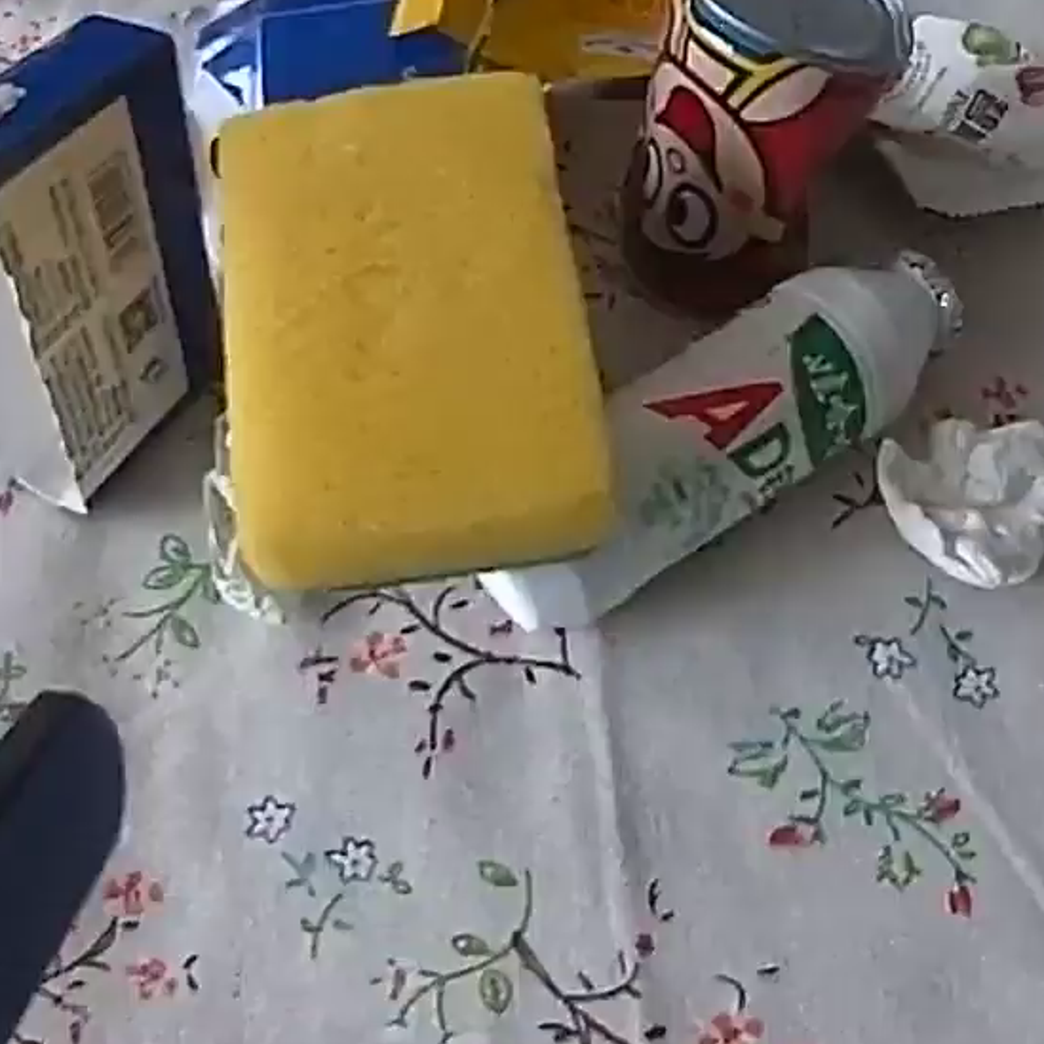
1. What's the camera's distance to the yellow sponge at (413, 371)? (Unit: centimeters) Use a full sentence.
The yellow sponge at (413, 371) has a depth from the camera of 17.9 cm.
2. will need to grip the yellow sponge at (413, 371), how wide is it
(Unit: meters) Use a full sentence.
The breadth of the yellow sponge at (413, 371) is about 0.058 m.
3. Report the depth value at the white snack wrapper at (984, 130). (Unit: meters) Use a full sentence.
Along the camera's viewing axis, the white snack wrapper at (984, 130) is 0.304 m out.
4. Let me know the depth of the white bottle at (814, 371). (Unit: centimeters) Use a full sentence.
Seen from the camera, the white bottle at (814, 371) lies at a depth of 22.5 cm.
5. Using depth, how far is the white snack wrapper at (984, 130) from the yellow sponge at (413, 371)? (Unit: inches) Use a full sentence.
The straight-line distance between the white snack wrapper at (984, 130) and the yellow sponge at (413, 371) is 7.6 in.
